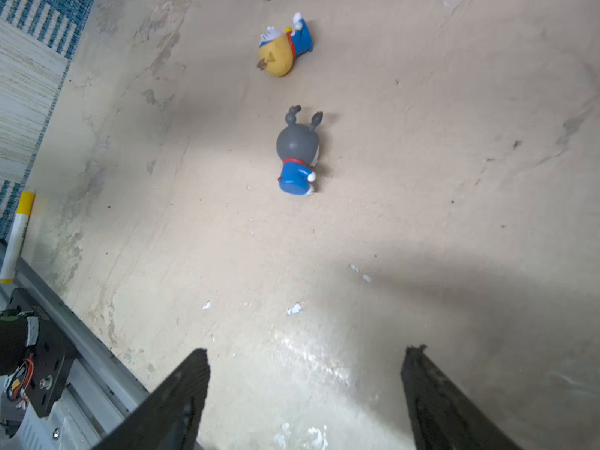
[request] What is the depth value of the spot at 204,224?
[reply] 22.4 centimetres.
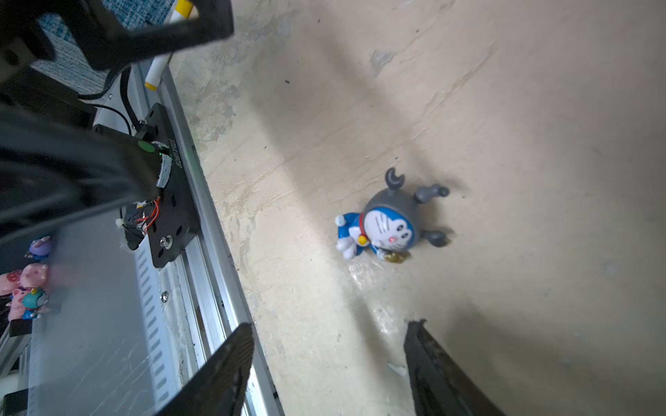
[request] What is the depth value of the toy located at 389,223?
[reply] 10.4 centimetres.
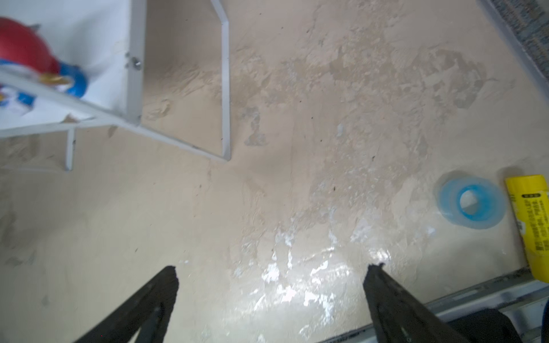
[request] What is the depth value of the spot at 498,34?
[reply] 23.2 centimetres.
